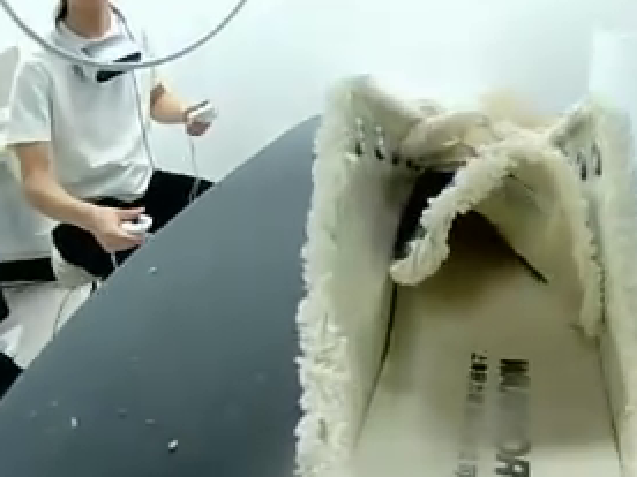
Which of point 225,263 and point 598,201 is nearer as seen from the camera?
point 598,201

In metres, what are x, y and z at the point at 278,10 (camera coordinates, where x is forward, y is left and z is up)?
(1.425, 0.176, 0.717)

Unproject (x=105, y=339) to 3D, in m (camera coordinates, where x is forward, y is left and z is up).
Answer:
(0.223, 0.109, -0.043)

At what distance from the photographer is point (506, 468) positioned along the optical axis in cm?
9.0

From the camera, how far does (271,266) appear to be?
267 millimetres

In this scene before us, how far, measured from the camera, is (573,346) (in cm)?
11.9

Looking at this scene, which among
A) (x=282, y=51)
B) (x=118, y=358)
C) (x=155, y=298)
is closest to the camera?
(x=118, y=358)

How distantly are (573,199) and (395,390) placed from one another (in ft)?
0.228

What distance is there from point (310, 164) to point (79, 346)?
11.10 inches

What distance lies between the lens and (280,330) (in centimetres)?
20.8

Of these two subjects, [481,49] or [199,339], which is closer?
[199,339]

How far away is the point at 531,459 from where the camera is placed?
90 mm

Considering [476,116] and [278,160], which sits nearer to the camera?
[476,116]

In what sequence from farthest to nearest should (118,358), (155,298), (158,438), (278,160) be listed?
1. (278,160)
2. (155,298)
3. (118,358)
4. (158,438)

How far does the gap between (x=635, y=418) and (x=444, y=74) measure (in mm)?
1437

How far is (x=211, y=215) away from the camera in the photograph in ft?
1.170

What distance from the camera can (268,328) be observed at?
211 millimetres

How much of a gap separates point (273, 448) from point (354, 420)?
5.8cm

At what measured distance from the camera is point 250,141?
1.610 m

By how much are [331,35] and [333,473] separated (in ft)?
4.906

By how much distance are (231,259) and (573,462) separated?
0.742ft

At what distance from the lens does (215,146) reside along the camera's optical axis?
64.46 inches

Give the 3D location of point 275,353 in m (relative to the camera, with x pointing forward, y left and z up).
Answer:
(0.193, 0.018, -0.045)
